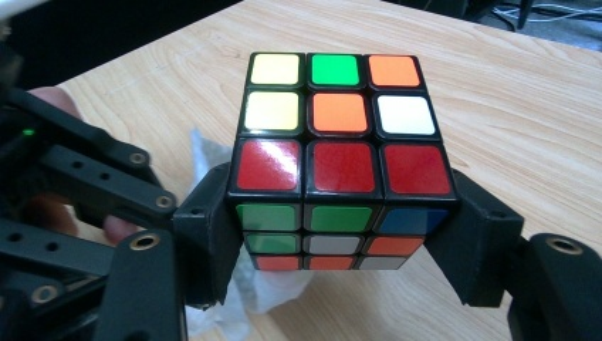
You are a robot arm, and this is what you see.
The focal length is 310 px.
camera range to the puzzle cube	66 mm
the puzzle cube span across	50 mm
